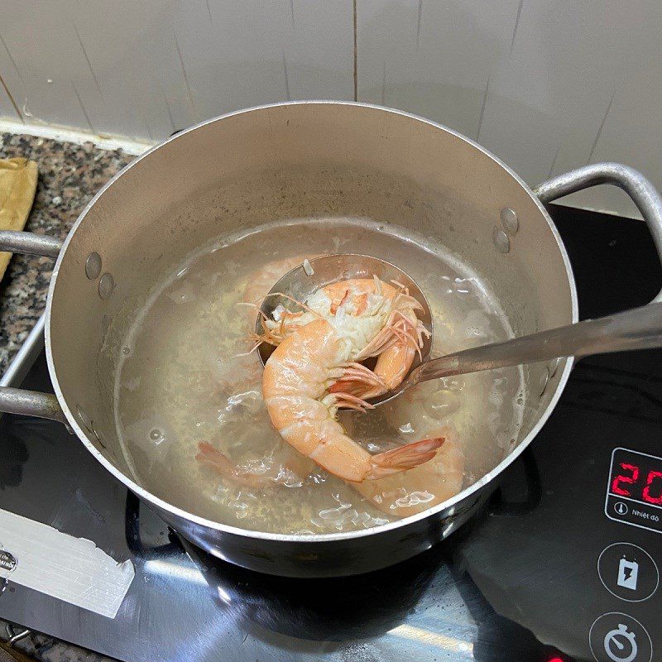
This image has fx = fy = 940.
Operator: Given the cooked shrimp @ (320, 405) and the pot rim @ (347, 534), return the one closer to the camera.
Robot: pot rim
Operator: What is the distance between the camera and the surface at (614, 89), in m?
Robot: 0.507
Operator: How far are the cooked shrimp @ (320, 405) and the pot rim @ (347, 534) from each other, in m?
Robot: 0.114
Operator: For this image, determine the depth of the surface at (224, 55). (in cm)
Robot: 54.2
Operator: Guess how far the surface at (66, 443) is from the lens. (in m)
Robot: 0.491
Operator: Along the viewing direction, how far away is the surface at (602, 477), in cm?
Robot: 46.4
